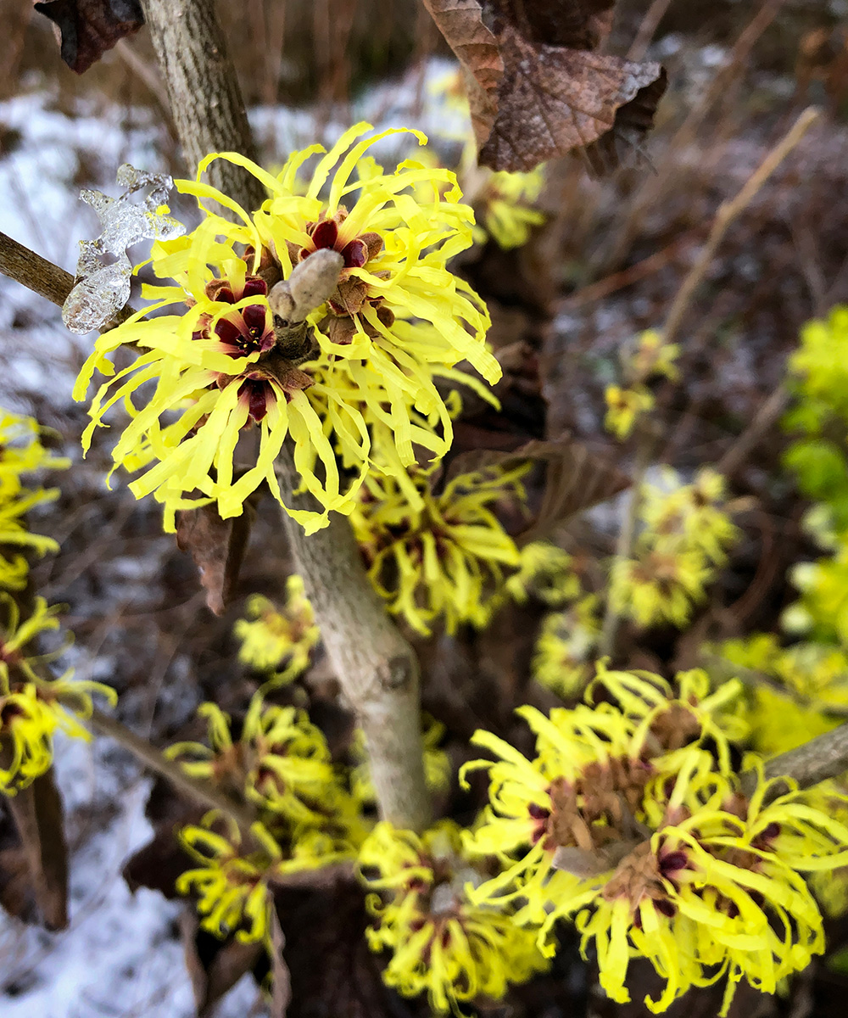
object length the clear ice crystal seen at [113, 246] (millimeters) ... 16
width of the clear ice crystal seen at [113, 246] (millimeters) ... 9
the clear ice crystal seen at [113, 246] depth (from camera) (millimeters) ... 75
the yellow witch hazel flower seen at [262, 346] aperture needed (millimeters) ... 41
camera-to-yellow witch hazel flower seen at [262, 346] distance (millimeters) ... 74
